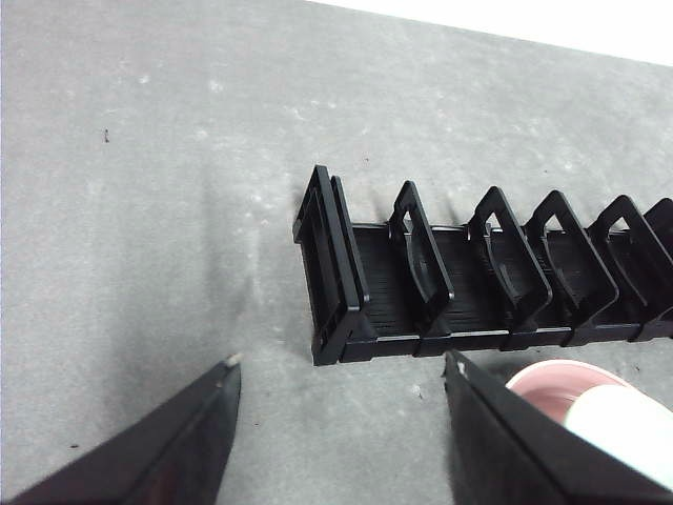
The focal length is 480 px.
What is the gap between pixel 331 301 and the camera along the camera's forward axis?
308 millimetres

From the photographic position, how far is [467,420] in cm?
10.3

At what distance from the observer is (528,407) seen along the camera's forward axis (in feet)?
0.300

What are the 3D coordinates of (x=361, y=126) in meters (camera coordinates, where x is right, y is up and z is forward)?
(0.018, 0.135, 0.510)

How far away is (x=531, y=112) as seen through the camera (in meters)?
0.630

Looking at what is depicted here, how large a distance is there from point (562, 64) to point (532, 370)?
582mm

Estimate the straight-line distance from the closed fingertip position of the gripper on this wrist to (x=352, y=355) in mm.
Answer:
219

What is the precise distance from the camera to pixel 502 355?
15.26 inches

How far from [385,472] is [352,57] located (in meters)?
0.470

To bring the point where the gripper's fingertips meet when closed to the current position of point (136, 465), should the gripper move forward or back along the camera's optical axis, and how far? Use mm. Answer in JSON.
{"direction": "back", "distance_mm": 47}

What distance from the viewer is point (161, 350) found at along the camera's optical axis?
31.1 cm

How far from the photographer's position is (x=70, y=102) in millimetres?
412

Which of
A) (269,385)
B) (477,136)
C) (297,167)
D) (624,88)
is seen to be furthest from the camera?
(624,88)

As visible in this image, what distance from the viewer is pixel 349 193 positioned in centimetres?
44.7

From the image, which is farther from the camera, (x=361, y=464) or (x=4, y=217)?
(x=4, y=217)

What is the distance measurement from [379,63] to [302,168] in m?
0.229

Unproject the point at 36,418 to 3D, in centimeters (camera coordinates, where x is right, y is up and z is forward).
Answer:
(-17.3, -9.3, 26.9)

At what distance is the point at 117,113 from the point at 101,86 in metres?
0.037

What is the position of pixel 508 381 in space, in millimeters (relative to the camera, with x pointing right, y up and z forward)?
(128, -101, 375)

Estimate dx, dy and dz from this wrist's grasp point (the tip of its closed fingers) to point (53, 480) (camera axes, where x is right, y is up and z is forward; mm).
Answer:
(-45, -5, -51)

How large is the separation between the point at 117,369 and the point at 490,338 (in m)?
0.265

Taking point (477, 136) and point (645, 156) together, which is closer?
point (477, 136)

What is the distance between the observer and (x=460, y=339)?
36.4 centimetres

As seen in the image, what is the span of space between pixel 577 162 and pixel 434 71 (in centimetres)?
21.3

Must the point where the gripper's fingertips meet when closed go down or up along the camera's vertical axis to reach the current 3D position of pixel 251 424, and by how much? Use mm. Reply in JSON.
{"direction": "down", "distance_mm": 78}

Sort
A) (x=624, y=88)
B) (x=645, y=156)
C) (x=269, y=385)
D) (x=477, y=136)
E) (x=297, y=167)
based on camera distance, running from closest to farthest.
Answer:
(x=269, y=385)
(x=297, y=167)
(x=477, y=136)
(x=645, y=156)
(x=624, y=88)

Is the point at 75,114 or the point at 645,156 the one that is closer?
the point at 75,114
